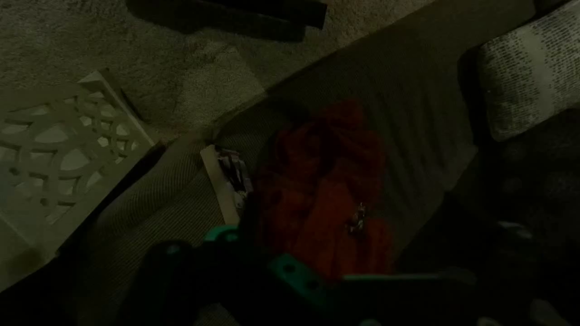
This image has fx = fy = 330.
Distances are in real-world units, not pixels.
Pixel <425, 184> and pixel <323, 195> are 34 centimetres apart.
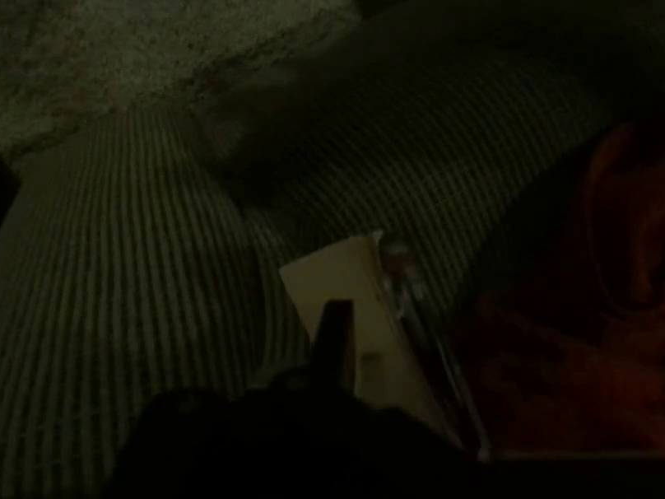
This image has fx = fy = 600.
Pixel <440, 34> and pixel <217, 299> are 22 centimetres apart.
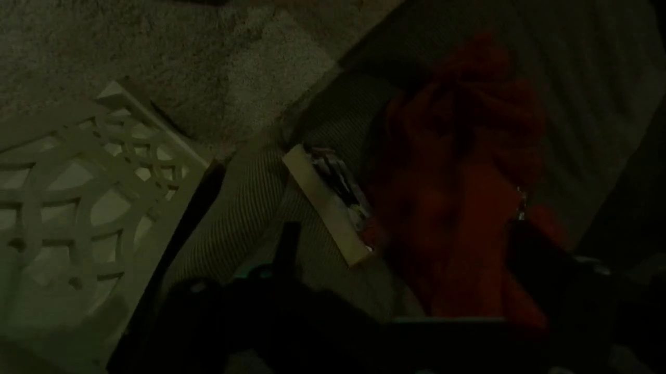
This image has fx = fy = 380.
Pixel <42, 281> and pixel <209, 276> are 15 centimetres apart.
